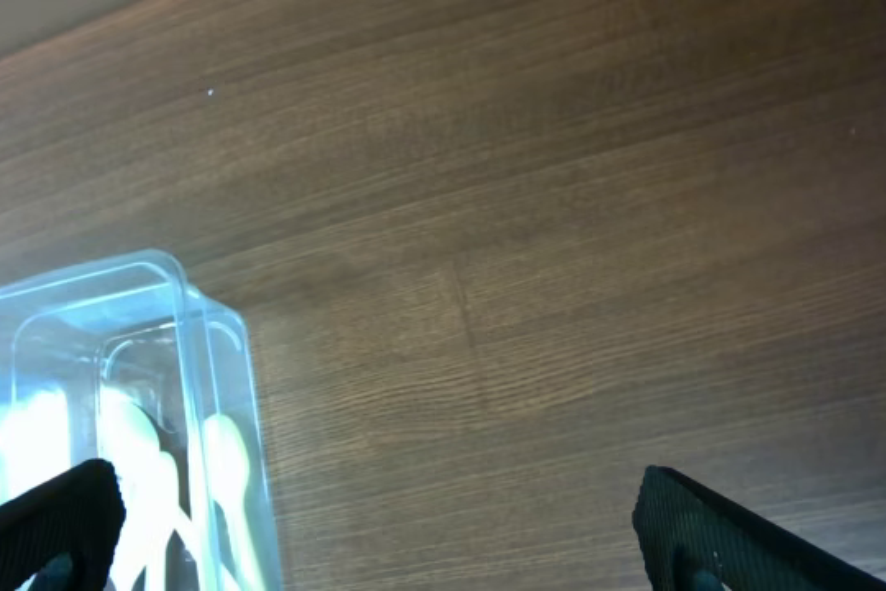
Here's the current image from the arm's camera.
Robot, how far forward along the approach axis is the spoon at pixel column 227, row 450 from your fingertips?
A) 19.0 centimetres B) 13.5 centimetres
A) 19.0 centimetres

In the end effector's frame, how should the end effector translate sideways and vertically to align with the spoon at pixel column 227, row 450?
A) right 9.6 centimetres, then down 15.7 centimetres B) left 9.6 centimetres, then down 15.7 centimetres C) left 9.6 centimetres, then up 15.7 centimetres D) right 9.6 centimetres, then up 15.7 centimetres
B) left 9.6 centimetres, then down 15.7 centimetres

